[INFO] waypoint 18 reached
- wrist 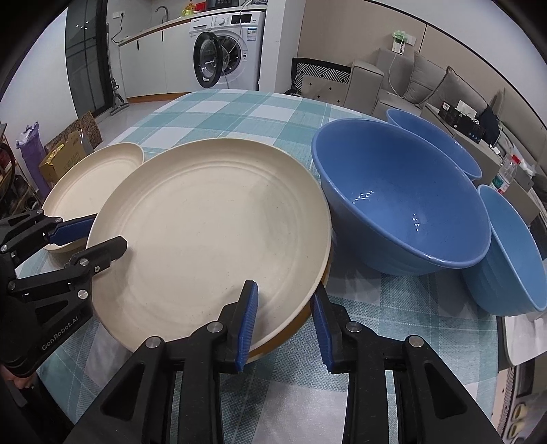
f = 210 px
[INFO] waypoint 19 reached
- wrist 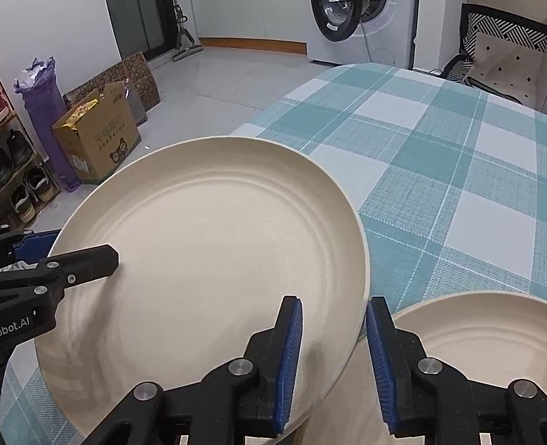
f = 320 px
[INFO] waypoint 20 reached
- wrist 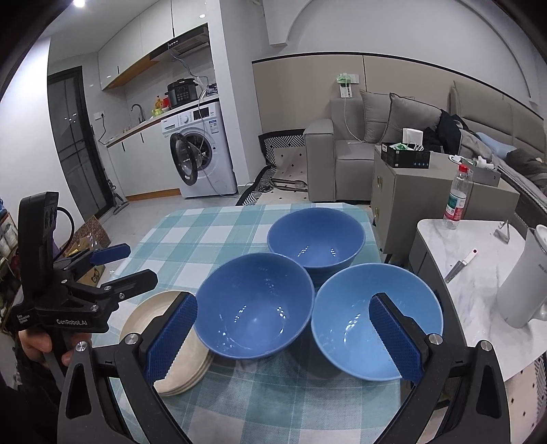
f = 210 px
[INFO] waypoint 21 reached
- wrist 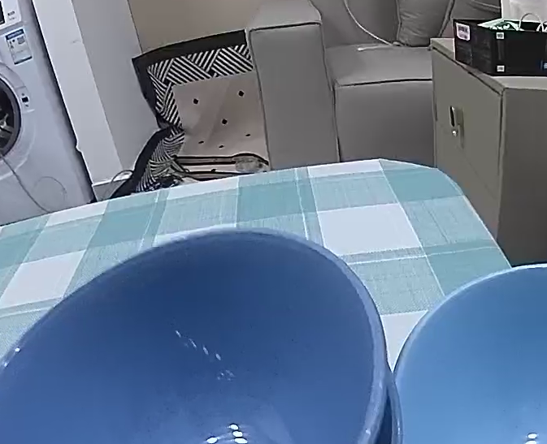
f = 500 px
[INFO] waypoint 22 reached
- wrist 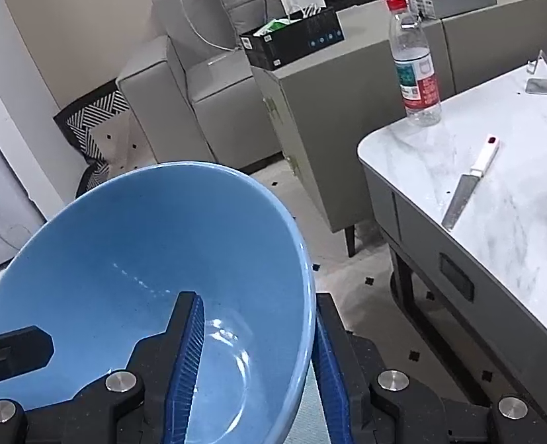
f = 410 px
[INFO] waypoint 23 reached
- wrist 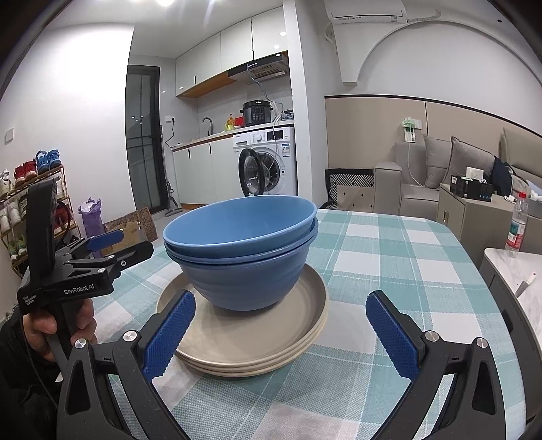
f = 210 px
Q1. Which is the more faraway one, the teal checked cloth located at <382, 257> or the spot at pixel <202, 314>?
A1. The teal checked cloth located at <382, 257> is further.

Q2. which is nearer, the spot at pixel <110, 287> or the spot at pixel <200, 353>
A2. Should be the spot at pixel <110, 287>.

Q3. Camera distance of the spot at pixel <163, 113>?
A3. The camera is 209 cm from the spot at pixel <163, 113>.

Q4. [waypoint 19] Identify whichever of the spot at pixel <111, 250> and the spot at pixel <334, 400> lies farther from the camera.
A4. The spot at pixel <111, 250> is deeper.

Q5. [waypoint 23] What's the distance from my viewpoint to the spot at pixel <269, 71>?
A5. Looks like 179 cm.

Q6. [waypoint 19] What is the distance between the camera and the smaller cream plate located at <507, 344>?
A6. 14 cm.

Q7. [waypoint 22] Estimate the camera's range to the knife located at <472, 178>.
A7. It's roughly 51 cm from the lens.

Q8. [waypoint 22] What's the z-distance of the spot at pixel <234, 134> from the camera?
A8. It's roughly 137 cm from the lens.

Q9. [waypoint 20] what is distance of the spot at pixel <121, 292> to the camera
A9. 12 cm.

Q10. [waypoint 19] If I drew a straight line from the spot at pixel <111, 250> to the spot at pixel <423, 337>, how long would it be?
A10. I'd say 19 cm.

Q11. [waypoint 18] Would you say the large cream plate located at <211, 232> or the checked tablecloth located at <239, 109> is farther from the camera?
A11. The checked tablecloth is the more distant one.

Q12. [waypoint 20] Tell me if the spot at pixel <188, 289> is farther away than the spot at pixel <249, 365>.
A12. Yes

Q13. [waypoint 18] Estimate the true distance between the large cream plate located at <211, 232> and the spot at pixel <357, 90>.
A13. Roughly 124 cm in a straight line.

